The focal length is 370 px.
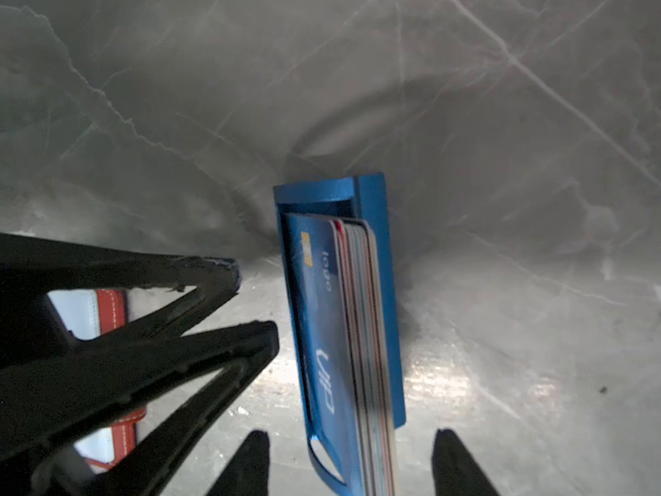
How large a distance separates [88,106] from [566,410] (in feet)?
0.830

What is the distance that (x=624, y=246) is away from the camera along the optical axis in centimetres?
13.3

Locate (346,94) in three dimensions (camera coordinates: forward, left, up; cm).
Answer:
(14.9, -0.7, 5.9)

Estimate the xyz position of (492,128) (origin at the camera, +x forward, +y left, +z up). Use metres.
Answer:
(0.138, -0.062, 0.042)

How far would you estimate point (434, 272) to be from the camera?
0.501 ft

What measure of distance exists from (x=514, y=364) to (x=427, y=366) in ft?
0.115

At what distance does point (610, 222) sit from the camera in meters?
0.133

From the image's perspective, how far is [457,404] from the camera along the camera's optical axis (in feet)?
0.526

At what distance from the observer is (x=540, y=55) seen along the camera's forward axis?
0.129 m

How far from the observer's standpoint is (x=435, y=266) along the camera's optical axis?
0.500 ft

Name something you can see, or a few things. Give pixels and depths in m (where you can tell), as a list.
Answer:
- credit cards (361, 347): 0.109 m
- blue tray (327, 189)

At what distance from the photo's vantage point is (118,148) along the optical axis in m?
0.183

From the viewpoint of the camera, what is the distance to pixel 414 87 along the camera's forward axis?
0.142 meters

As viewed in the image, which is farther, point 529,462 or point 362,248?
point 529,462

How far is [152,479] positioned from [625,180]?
0.175 metres

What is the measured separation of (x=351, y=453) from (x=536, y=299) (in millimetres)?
90

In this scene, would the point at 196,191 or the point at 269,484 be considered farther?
the point at 269,484

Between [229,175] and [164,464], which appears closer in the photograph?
[164,464]
